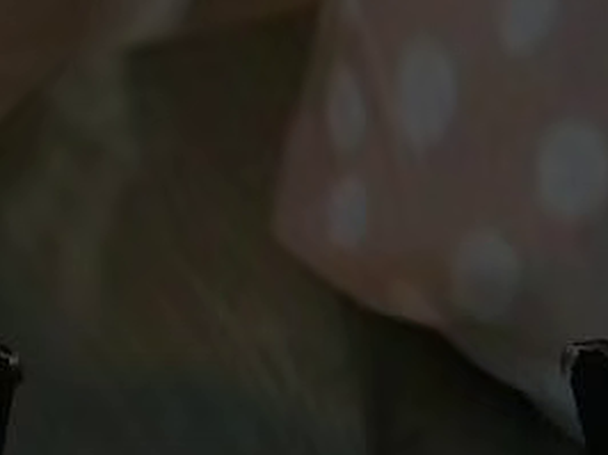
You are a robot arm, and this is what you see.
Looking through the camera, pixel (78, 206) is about 23.5 inches away.
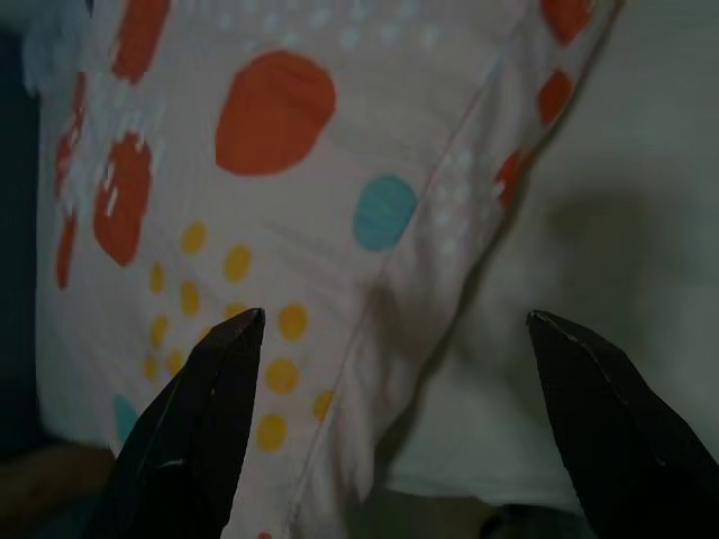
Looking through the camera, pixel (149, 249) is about 9.3 inches away.
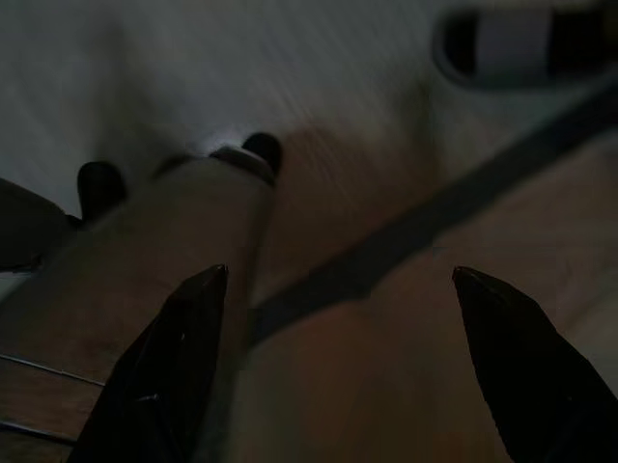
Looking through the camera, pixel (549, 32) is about 18.5 inches away.
